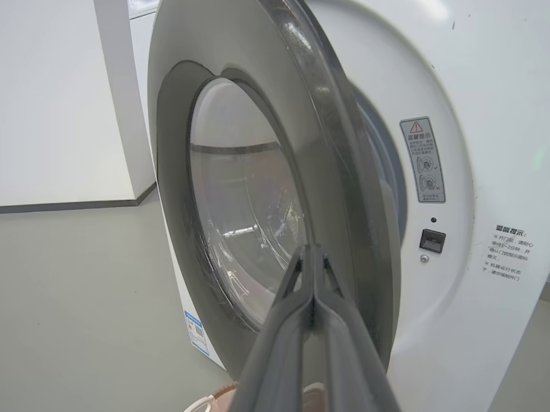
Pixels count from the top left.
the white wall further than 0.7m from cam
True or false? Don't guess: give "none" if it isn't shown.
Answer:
true
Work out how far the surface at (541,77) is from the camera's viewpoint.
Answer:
About 0.2m.
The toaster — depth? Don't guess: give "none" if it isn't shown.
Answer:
none
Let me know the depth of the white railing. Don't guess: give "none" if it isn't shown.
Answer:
none
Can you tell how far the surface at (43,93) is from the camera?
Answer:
The camera is 1.4m from the surface at (43,93).
